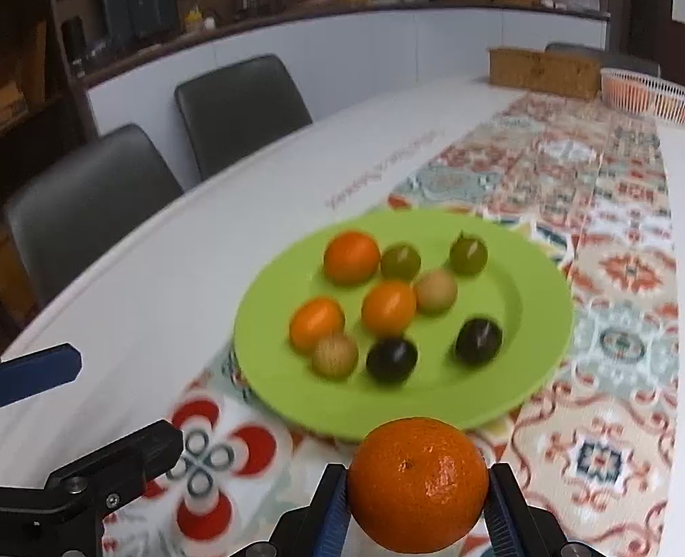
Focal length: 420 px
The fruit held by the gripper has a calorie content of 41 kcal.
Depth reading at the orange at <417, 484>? about 9.2 cm
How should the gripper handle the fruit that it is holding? It should hold the fruit gently but securely to avoid bruising it or letting it slip.
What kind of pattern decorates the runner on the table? The runner has a colorful pattern of ornate floral and geometric tile-like designs.
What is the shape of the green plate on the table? Round and shallow
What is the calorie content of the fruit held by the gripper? 41 kcal
